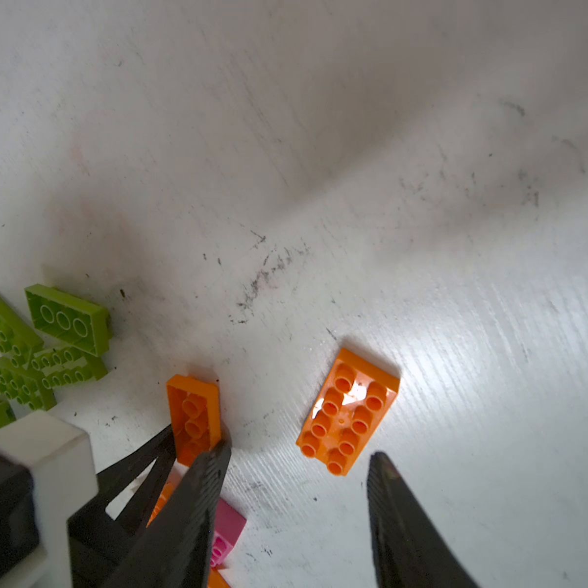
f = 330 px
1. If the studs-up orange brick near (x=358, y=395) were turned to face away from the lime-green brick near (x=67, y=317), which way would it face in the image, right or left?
Right
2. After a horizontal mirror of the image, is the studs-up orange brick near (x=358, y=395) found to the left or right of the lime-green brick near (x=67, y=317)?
Left
